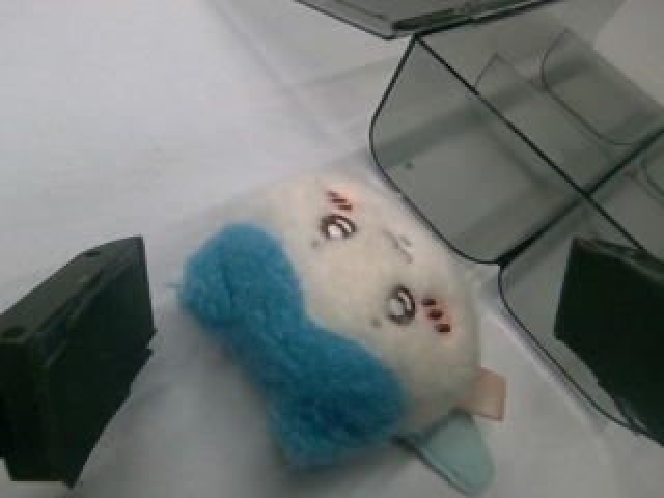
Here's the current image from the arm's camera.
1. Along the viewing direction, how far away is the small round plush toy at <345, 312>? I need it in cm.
8.4 cm.
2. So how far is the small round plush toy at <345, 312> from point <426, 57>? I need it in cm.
7.7 cm.
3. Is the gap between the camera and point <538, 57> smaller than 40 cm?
Yep.
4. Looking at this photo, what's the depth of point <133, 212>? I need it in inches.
4.6 in.
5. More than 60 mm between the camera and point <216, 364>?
Yep.
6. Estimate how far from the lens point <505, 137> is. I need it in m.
0.116 m.
